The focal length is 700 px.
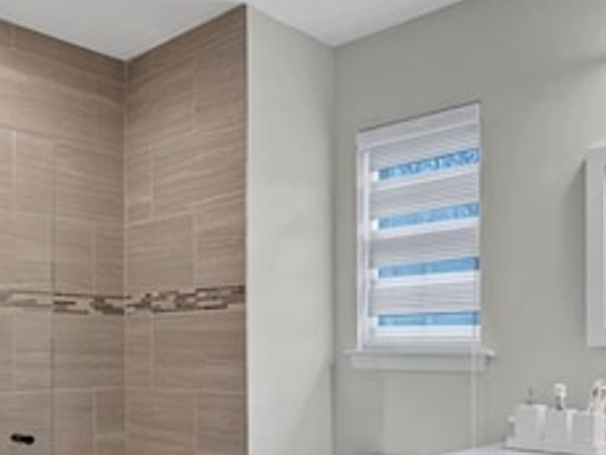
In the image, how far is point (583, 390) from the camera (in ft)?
7.13

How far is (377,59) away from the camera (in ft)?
10.1

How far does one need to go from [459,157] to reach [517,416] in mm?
1044

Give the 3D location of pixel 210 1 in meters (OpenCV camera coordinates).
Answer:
(-0.31, -0.84, 2.99)

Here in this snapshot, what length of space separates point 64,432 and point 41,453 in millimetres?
162

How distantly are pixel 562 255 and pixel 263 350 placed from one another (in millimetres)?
1214

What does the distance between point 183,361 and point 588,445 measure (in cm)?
174

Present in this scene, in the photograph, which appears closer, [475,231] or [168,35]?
[475,231]

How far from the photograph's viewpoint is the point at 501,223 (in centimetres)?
251

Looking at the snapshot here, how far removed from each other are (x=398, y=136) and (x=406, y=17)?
0.47 metres

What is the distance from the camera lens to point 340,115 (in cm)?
321

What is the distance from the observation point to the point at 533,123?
245cm

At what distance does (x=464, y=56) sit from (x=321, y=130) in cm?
73

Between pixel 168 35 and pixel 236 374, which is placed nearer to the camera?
pixel 236 374

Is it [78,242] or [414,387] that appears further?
[78,242]

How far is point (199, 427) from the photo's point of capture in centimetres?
293

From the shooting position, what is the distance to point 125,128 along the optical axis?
11.7ft

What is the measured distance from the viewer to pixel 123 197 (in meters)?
3.52

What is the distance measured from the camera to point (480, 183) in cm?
260

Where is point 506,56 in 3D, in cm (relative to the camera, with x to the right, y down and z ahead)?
(76, -61, 258)

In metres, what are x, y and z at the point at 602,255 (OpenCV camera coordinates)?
(0.98, 0.09, 2.17)
